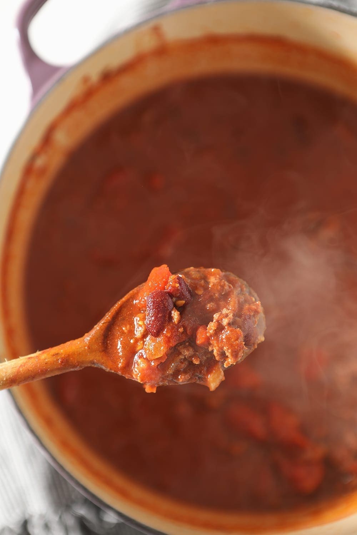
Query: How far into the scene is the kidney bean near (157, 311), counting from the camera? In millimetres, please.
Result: 281 millimeters.
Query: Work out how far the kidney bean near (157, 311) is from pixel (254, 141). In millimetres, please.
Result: 128 millimeters.
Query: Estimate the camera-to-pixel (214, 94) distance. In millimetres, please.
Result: 380 millimeters.
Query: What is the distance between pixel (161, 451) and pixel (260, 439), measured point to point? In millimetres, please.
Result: 47 millimeters.
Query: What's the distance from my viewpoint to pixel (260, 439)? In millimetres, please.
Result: 382 millimeters.
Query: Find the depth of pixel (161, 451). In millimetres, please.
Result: 381 millimeters.
